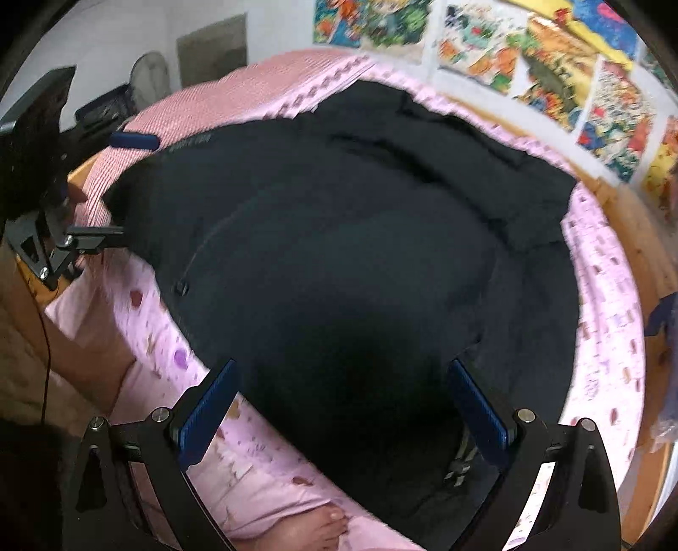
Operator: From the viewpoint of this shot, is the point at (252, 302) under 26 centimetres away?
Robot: yes
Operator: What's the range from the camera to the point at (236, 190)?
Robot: 19.2 centimetres or so.
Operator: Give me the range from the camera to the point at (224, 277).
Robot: Depth: 16.3 centimetres.
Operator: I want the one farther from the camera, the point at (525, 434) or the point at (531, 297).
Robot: The point at (531, 297) is deeper.
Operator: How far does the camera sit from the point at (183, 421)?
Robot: Its depth is about 6.3 centimetres.
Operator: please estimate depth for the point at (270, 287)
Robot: 16.3 centimetres, roughly.
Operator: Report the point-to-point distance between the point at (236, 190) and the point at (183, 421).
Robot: It comes to 18.0 centimetres.
